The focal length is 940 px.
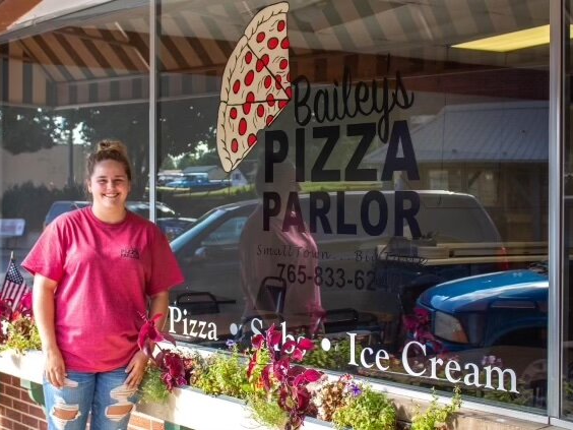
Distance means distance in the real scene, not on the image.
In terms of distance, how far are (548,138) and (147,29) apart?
2937 mm

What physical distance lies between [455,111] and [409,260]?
3.03ft

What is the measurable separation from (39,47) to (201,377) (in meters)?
3.92

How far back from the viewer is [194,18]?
6211 millimetres

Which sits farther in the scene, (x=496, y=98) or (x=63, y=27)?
(x=63, y=27)

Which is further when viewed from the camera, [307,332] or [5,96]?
[5,96]

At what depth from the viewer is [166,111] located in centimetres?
579

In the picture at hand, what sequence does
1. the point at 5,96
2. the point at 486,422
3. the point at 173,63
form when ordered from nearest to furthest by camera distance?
the point at 486,422
the point at 173,63
the point at 5,96

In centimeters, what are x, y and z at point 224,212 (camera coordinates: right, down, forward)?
(-40, -1, 596)

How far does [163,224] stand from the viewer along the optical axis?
5.87m

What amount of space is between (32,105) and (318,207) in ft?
10.8

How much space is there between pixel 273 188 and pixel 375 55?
38.4 inches

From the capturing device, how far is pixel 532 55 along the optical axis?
440 centimetres

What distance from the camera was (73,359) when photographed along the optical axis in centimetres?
374

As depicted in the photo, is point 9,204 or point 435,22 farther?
point 9,204

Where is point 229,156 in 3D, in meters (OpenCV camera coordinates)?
(-0.35, -0.36, 5.72)

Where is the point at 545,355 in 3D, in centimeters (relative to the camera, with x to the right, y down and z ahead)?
(98, 53, 356)

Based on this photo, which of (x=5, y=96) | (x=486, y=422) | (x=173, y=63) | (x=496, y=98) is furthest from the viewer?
(x=5, y=96)

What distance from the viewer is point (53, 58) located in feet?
23.8

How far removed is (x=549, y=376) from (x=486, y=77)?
2.16 metres

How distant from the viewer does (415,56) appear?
527 cm

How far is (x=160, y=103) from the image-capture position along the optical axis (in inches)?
224

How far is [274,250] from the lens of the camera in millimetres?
5453
